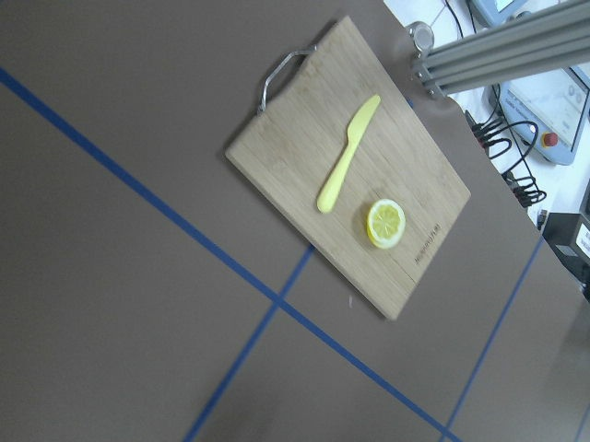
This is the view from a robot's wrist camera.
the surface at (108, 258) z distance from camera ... 0.419 m
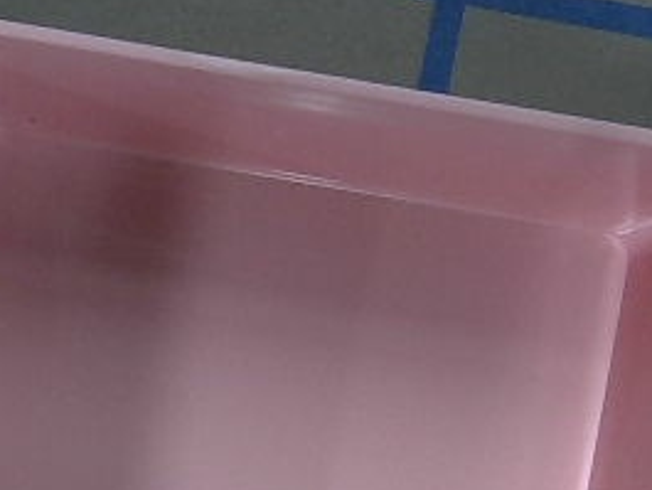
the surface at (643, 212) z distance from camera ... 0.350 m
